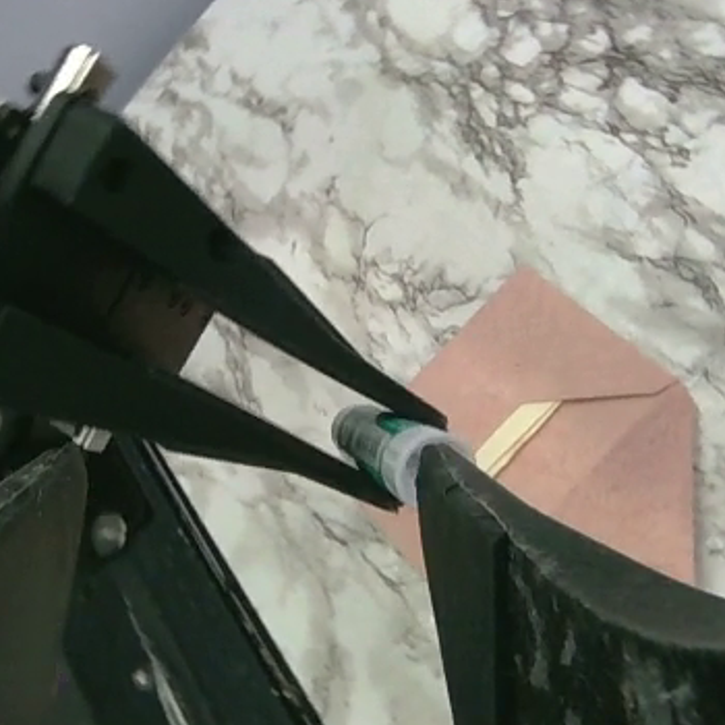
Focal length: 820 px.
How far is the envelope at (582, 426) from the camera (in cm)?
44.3
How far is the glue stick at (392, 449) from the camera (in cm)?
20.8
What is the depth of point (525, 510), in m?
0.108
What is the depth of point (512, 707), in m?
0.087
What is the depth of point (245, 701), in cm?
47.4
